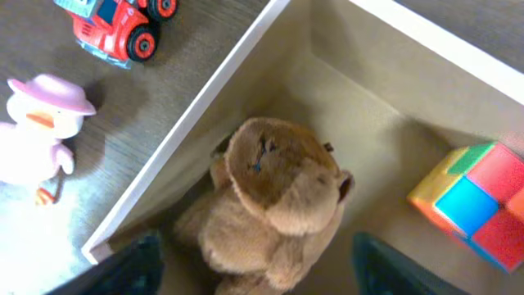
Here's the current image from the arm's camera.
Distance, please: fingertips to the multicoloured cube.
(A) 0.9 in (B) 1.6 in (C) 5.1 in (D) 2.8 in
Answer: C
Distance, please: fingertips to the brown plush toy.
(A) 2.0 in (B) 7.8 in (C) 15.6 in (D) 3.9 in
Answer: A
